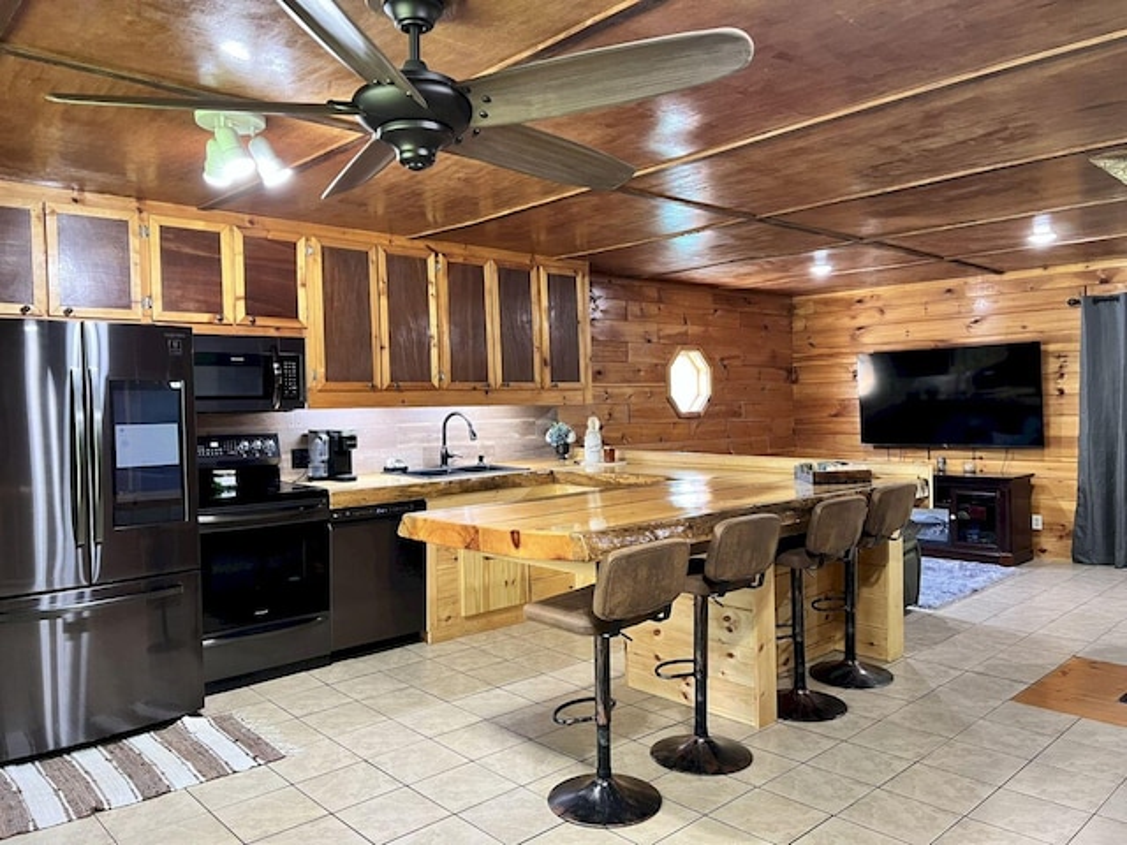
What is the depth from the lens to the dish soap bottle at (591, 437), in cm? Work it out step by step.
Edges: (593, 415), (593, 465)
True size across the view ≈ 33.6 cm
Size in pixels = 465 − 415 = 50 px
Focal length ≈ 830 px
Distance from the camera = focal length × true size ÷ size in pixels = 830 × 33.6 ÷ 50 = 557.8 cm
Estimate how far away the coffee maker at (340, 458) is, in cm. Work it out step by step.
Edges: (342, 431), (341, 480)
True size across the view ≈ 28.0 cm
Size in pixels = √((342 − 341)² + (480 − 431)²) = 49 px
Distance from the camera = focal length × true size ÷ size in pixels = 830 × 28.0 ÷ 49 = 474.3 cm
